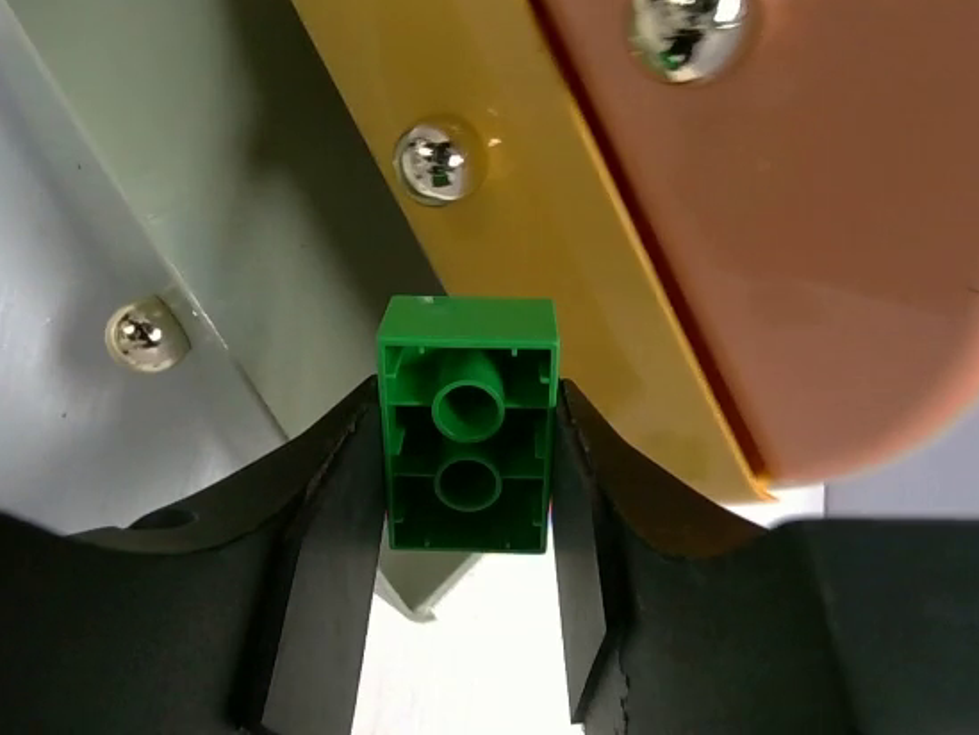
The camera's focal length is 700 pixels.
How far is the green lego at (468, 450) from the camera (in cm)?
13.8
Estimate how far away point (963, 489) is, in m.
0.413
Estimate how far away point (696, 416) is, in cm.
16.9
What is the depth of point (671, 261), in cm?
15.6
